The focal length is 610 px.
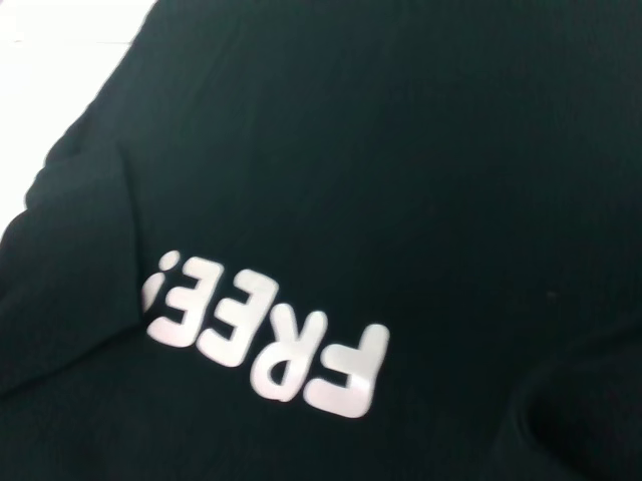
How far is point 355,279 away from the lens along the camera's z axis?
0.33m

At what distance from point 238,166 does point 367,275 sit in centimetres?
13.7

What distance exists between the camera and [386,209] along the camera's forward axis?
0.34m

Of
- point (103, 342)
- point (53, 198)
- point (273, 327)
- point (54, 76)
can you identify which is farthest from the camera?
point (54, 76)

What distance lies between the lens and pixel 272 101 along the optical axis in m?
0.43

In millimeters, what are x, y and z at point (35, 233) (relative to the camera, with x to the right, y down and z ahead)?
(-217, -6, 458)

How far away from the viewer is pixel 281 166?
0.39 metres

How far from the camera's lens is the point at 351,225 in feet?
1.13

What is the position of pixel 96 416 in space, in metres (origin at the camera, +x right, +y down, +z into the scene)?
(-0.132, 0.100, 0.353)

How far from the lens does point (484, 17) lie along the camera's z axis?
0.39 meters

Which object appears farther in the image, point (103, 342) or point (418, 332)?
point (103, 342)

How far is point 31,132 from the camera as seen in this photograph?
0.55m

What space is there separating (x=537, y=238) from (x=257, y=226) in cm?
16.6

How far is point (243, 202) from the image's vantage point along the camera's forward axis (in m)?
0.39

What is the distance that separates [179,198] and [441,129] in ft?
0.60

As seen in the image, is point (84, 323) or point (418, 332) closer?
point (418, 332)

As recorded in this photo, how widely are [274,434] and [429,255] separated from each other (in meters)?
0.12

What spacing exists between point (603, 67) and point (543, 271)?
125mm

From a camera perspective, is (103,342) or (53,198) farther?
(53,198)

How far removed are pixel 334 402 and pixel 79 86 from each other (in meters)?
0.41

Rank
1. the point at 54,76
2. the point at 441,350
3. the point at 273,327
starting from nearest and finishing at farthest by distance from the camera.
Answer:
the point at 441,350, the point at 273,327, the point at 54,76

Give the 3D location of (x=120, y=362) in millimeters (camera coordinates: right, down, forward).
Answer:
(-123, 72, 366)

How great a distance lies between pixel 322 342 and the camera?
31.4 cm
